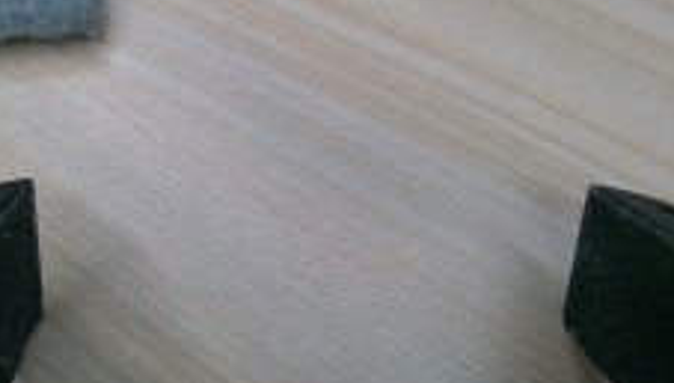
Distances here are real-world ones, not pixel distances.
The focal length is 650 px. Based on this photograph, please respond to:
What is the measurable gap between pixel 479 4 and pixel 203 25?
0.057 m

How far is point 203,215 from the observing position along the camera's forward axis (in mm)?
107

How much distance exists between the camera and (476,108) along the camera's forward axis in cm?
12.4

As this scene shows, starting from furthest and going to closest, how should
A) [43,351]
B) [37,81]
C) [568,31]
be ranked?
1. [568,31]
2. [37,81]
3. [43,351]

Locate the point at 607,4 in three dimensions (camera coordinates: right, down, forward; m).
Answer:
(0.054, -0.039, 0.140)

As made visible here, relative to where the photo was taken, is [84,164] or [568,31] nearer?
[84,164]

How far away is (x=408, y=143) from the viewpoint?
0.390 feet

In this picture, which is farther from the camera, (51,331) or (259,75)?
(259,75)

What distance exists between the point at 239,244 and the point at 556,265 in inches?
2.05

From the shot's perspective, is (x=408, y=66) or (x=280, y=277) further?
(x=408, y=66)

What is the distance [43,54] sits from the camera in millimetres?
117

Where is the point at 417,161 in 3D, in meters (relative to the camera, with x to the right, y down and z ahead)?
(0.014, -0.005, 0.118)

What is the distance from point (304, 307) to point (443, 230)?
0.090 ft

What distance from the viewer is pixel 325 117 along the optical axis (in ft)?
0.392

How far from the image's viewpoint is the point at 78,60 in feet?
0.386

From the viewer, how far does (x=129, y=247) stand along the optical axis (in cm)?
10.3

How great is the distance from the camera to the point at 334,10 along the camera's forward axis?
13.1 cm

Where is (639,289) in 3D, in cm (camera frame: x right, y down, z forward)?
(3.4, 1.1, 8.0)

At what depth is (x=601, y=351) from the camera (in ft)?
0.285

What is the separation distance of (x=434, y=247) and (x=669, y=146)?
49 mm

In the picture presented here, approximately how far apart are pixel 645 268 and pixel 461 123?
49 mm

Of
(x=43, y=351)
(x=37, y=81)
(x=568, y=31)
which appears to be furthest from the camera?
(x=568, y=31)
